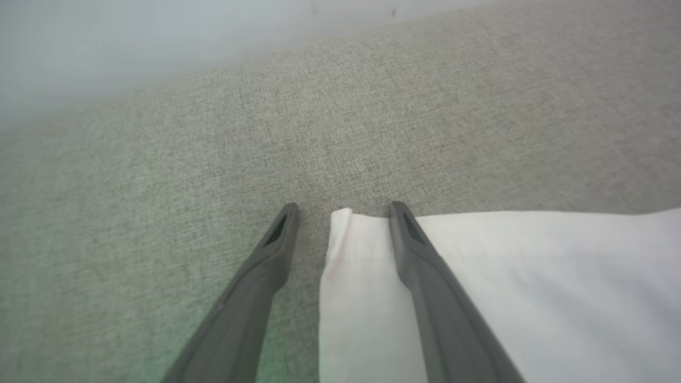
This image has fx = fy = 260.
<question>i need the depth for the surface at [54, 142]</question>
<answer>~120 millimeters.</answer>
